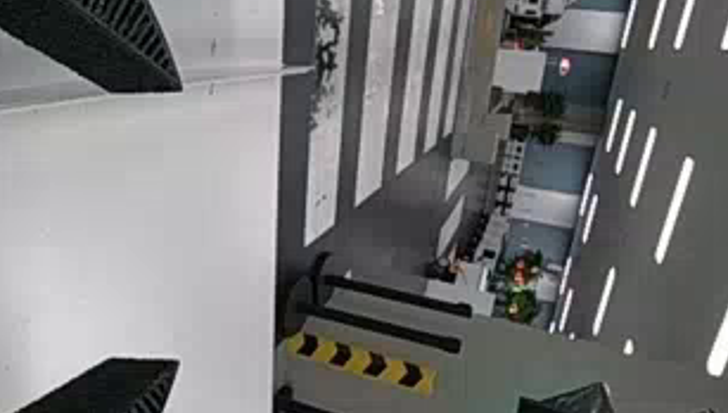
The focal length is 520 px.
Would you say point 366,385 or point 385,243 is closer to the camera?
point 366,385

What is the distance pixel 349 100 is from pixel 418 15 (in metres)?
1.362

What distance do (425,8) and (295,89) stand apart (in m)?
2.161

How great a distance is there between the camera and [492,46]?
7.197 m

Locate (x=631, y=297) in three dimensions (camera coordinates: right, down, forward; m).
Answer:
(3.592, 1.227, 6.829)

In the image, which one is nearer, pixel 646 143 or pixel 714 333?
pixel 714 333

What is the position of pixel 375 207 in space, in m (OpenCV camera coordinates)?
(0.089, 0.011, 3.881)

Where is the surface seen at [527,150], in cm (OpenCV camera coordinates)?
(449.4, -152.8, 1420.1)

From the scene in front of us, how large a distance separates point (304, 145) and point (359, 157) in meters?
0.789

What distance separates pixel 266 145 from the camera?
2.050ft

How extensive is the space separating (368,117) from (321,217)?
2.610 feet

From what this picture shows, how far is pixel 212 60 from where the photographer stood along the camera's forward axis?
49.7 cm

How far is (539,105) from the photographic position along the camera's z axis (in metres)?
13.901

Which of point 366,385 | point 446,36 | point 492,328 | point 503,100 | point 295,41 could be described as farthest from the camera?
point 503,100

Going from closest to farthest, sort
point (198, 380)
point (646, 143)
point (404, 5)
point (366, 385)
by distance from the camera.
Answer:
1. point (198, 380)
2. point (366, 385)
3. point (404, 5)
4. point (646, 143)

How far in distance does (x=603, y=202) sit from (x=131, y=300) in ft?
37.955

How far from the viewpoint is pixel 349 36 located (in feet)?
8.978

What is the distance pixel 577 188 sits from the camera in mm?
13957

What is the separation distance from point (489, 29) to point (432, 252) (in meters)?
3.083

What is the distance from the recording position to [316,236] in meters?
2.848

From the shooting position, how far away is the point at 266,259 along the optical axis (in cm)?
67.8

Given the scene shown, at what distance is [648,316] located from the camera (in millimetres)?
5929

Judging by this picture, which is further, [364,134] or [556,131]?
[556,131]
